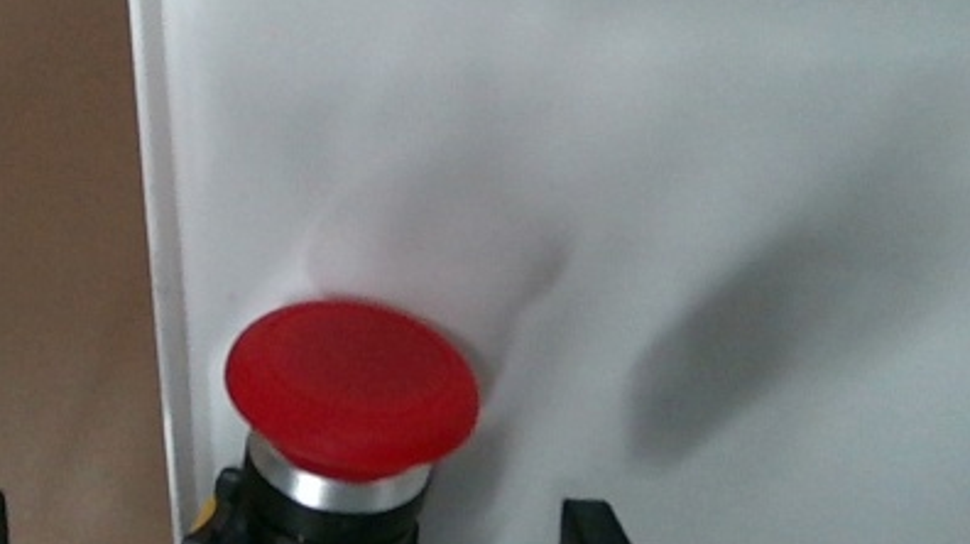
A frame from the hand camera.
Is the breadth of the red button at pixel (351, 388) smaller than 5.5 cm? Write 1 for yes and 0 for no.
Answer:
1
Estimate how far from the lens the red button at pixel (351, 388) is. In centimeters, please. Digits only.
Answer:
15.1
